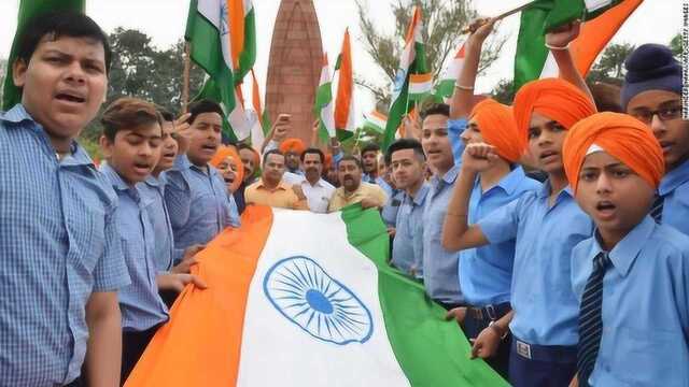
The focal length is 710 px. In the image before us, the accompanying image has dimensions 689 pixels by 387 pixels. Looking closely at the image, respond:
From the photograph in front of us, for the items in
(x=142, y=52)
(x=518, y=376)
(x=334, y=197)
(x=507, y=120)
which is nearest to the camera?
(x=518, y=376)

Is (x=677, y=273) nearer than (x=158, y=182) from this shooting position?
Yes

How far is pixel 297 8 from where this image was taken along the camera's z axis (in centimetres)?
2083

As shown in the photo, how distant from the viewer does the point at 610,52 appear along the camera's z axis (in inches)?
1287

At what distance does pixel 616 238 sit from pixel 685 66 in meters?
0.58

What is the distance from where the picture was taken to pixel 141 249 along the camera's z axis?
10.0 feet

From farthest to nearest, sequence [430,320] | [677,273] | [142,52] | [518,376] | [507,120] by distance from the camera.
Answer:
[142,52] → [430,320] → [507,120] → [518,376] → [677,273]

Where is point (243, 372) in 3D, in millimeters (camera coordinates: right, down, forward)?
(-435, 775, 3092)

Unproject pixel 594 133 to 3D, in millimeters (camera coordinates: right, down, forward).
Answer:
(776, -185, 2217)

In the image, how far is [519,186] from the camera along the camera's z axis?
3.38 meters

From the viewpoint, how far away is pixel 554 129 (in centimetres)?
275

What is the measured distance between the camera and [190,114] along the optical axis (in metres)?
4.62

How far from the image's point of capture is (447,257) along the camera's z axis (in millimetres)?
3865

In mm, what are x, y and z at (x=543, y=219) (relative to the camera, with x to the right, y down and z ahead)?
(758, 101, 2729)

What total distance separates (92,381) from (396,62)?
27.6 meters

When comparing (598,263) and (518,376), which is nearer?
(598,263)

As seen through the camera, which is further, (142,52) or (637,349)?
(142,52)

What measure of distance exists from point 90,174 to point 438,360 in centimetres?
205

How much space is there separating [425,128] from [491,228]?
52.7 inches

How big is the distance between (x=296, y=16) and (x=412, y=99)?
14245 mm

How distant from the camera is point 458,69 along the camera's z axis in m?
6.90

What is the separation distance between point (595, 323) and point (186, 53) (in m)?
4.08

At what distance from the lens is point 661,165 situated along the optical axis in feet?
7.19
